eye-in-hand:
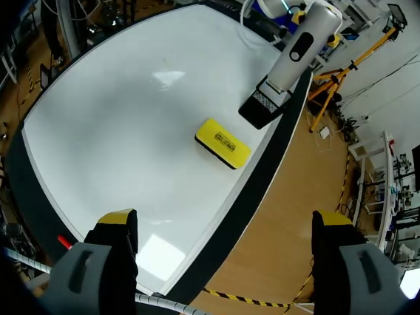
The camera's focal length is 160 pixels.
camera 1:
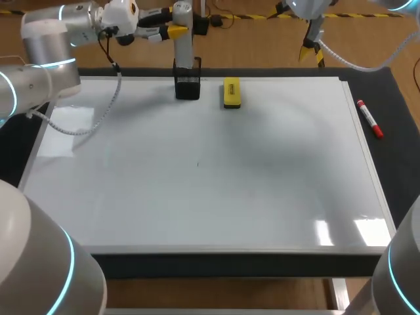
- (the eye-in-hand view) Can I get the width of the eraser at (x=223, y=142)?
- around 54 mm
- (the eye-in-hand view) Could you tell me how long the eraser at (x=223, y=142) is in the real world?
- around 114 mm
